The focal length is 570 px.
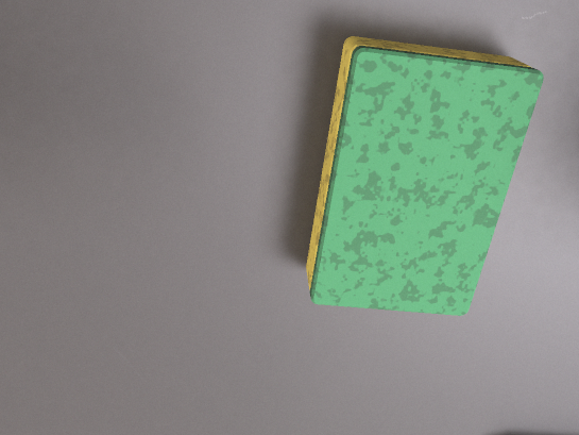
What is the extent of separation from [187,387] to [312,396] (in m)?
0.059

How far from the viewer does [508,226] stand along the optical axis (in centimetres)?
23.3

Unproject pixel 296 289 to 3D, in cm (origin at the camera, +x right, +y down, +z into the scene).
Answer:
(0.3, 3.1, 24.1)

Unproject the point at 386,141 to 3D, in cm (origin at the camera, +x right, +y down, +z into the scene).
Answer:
(3.2, -2.5, 18.7)

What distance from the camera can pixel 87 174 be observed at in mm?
213

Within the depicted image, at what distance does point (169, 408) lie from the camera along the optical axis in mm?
267

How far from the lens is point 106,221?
0.222 meters

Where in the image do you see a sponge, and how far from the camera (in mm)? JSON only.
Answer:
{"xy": [415, 174], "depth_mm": 193}

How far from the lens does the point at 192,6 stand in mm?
188

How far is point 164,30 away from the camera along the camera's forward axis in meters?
0.191

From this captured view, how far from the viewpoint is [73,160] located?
210 millimetres

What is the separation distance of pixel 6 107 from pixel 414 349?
7.67 inches

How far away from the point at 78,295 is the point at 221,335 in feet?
0.206

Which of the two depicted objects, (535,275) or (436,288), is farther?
(535,275)

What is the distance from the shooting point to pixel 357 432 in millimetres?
280

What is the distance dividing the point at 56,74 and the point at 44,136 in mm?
24
